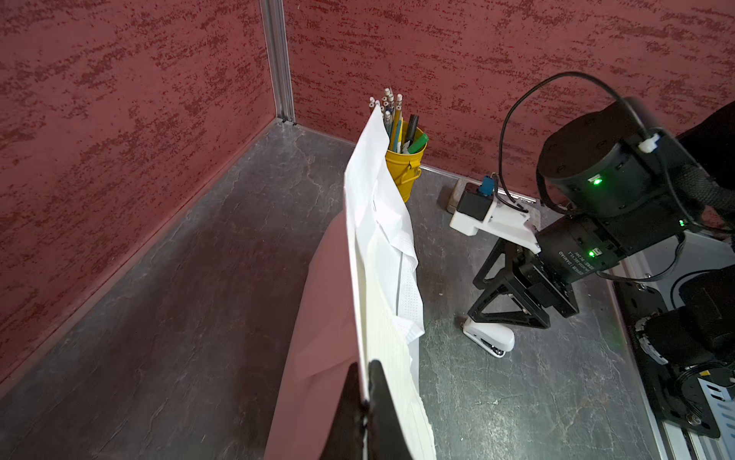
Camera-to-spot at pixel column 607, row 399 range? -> The camera is 33.7 centimetres from the spot at pixel column 607, row 399.
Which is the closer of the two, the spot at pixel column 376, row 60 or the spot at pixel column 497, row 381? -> The spot at pixel column 497, row 381 is closer to the camera.
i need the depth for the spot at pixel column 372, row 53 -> Roughly 52.4 centimetres from the viewpoint.
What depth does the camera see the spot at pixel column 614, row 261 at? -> That's 23.2 centimetres.
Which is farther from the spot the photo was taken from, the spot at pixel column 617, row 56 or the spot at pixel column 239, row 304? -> Farther: the spot at pixel column 617, row 56
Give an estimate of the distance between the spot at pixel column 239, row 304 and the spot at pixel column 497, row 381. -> I get 35.7 centimetres.
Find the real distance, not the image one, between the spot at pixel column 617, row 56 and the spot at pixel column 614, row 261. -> Looks like 38.6 centimetres.
